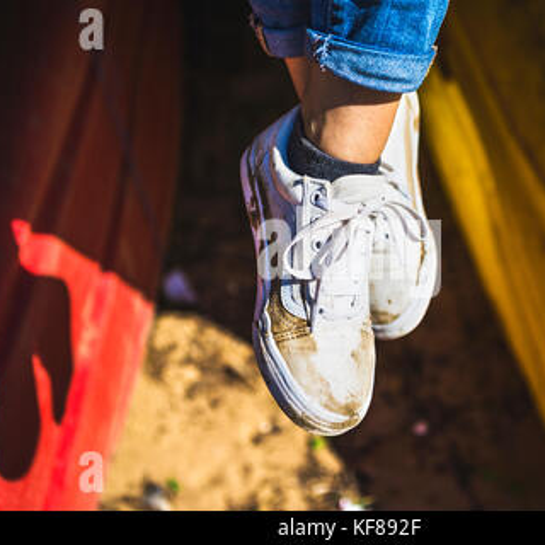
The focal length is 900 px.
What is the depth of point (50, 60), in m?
0.905
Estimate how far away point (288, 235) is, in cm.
75.1
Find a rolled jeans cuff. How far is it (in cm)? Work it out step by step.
Position in the image: (368, 63)
Edges: (307, 48), (424, 77)
Apparent size = sqrt((424 - 307)^2 + (77 - 48)^2) = 121 px
Actual size ≈ 8.7 cm
Distance from the camera = focal length * actual size / apparent size = 900 * 8.7 / 121 = 64.7 cm
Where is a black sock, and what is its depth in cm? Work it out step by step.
Position in the image: (321, 159)
Edges: (288, 147), (377, 172)
Apparent size = sqrt((377 - 288)^2 + (172 - 147)^2) = 92 px
Actual size ≈ 7.4 cm
Distance from the camera = focal length * actual size / apparent size = 900 * 7.4 / 92 = 72.4 cm
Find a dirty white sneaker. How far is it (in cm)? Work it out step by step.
Position in the image: (312, 285)
Edges: (288, 114), (332, 431)
Apparent size = sqrt((332 - 288)^2 + (431 - 114)^2) = 320 px
Actual size ≈ 26.2 cm
Distance from the camera = focal length * actual size / apparent size = 900 * 26.2 / 320 = 73.7 cm
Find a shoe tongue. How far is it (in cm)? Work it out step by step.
Position in the image: (356, 188)
Edges: (331, 191), (382, 184)
Apparent size = sqrt((382 - 331)^2 + (191 - 184)^2) = 51 px
Actual size ≈ 4.1 cm
Distance from the camera = focal length * actual size / apparent size = 900 * 4.1 / 51 = 72.4 cm
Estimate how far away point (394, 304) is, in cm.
79.1
